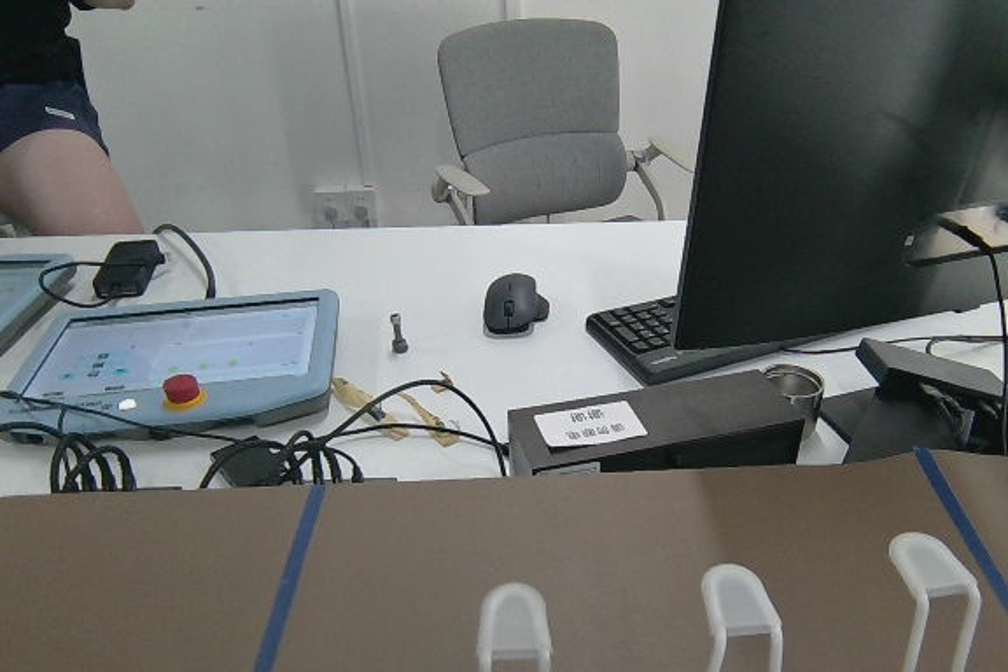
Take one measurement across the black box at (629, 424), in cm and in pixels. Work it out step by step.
True span ≈ 23.3 cm
Endpoints: (510, 432), (800, 415)
Span in the image = √((800 - 510)² + (432 - 415)²) = 290 px
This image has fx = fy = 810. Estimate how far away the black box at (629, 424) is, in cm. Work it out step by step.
Depth = focal length · true span / span in the image = 810 · 23.3 / 290 = 65.1 cm
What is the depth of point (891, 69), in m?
0.509
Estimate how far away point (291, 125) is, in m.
2.229
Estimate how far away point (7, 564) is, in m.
0.466
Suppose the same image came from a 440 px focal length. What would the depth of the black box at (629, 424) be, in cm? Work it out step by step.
Depth = focal length · true span / span in the image = 440 · 23.3 / 290 = 35.4 cm
